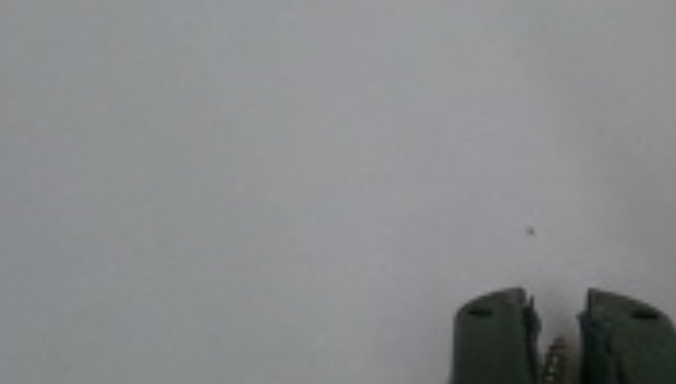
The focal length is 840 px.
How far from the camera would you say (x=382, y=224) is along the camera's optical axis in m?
0.126

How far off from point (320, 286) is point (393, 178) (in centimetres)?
2.0

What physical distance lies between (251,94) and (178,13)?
2.1 centimetres

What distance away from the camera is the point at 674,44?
0.124 meters

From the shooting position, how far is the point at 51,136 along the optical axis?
148 millimetres

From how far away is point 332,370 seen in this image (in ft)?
0.392

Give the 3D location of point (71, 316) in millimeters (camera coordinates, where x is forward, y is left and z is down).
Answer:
(134, 40, 19)

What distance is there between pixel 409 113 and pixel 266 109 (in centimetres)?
2.3

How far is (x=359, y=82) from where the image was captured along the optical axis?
13.6cm

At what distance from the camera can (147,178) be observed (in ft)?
0.458

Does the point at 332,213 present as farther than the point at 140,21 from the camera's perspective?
No

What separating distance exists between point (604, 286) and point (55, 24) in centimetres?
10.3

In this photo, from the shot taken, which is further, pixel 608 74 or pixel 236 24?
pixel 236 24

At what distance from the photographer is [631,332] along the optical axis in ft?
0.272

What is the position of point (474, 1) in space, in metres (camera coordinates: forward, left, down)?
(0.136, -0.022, -0.030)

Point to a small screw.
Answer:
(551, 374)

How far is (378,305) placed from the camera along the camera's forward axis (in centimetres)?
12.1

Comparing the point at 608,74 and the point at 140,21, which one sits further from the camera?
the point at 140,21
